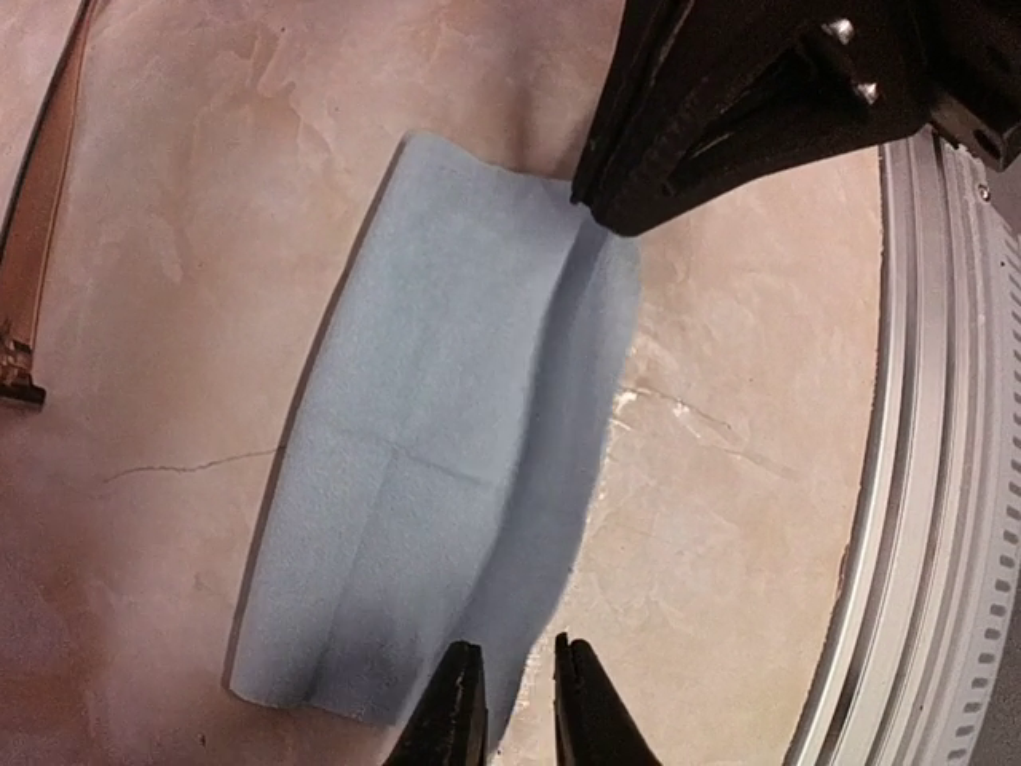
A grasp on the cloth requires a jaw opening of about 2.8 inches.
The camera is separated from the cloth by 4.9 inches.
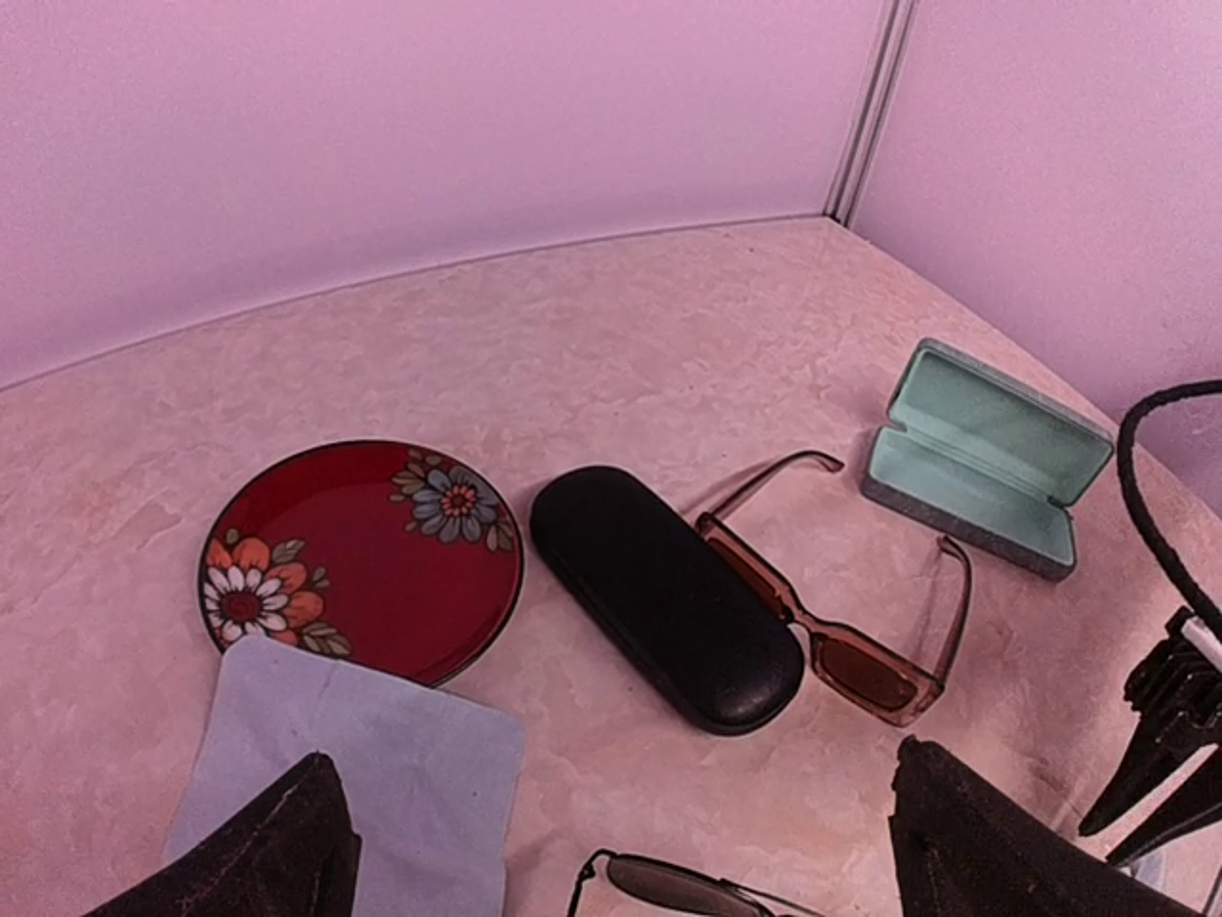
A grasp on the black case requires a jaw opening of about 2.4 inches.
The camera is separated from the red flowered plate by 12.5 inches.
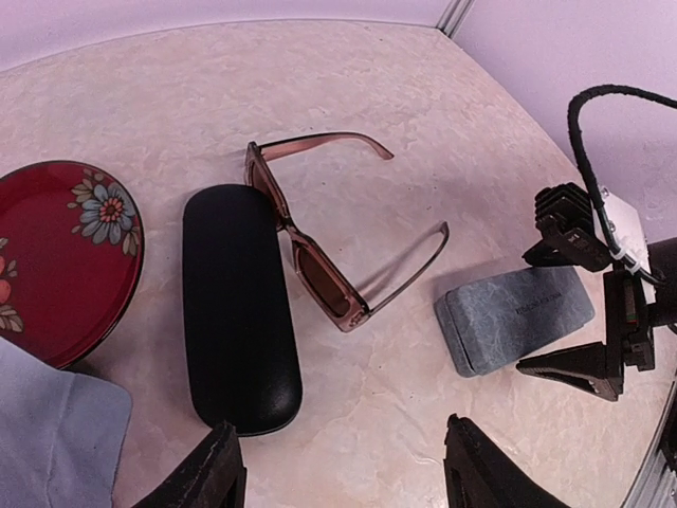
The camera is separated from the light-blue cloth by 6.2 inches.
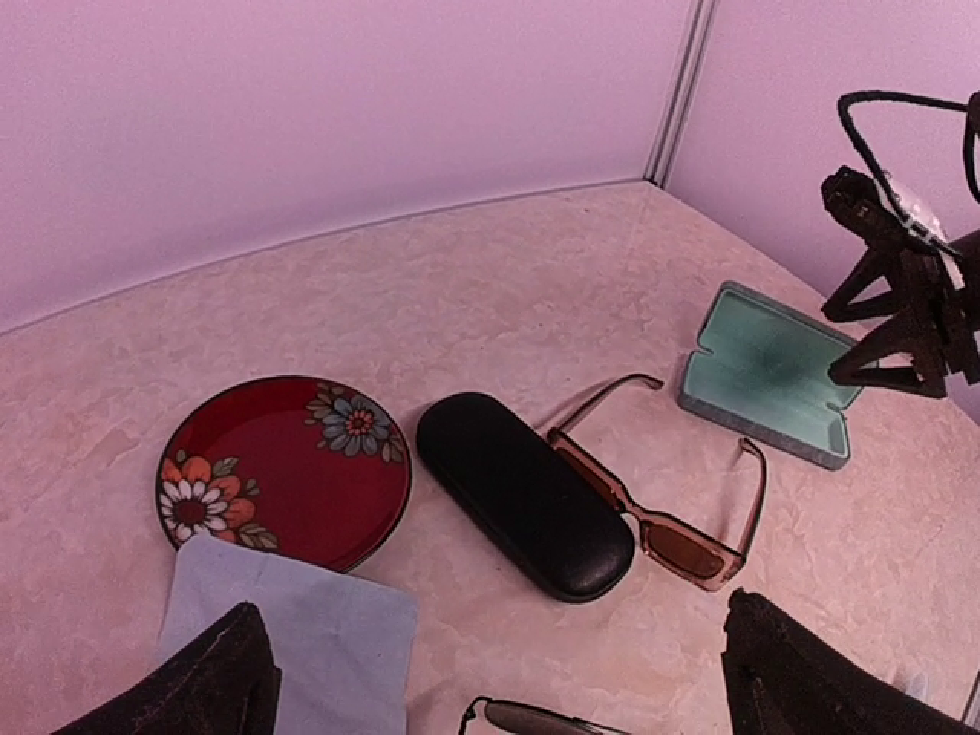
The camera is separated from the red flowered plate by 12.6 inches.
